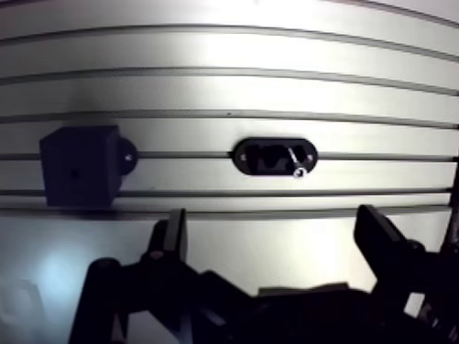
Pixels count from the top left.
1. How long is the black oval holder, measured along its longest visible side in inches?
approximately 4.3in
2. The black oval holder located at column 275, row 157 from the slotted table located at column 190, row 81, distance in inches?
approximately 5.1in
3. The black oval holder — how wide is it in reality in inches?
approximately 1.8in
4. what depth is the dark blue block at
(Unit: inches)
approximately 13.5in
